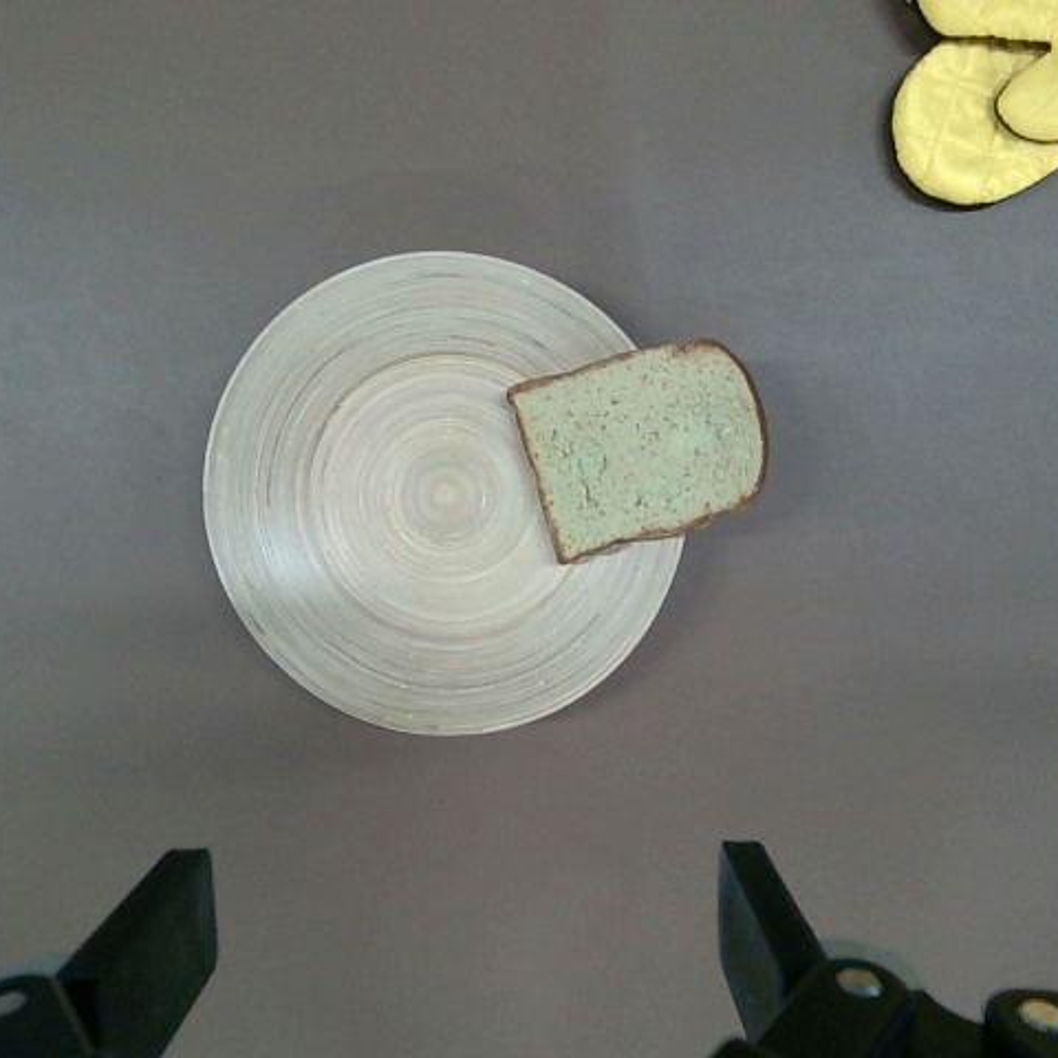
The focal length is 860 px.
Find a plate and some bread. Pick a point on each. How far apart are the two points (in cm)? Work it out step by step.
Plate: at (378, 534), depth ≈ 56.6 cm
Bread: at (646, 439), depth ≈ 50.1 cm
Difference across the image ≈ 17.7 cm
Depth difference = 56.6 - 50.1 = 6.5 cm
Distance = √(difference across the image² + depth difference²) = √(17.7² + 6.5²) = 18.9 cm
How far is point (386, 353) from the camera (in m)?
0.543
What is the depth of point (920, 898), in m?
0.582
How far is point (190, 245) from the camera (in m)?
0.559
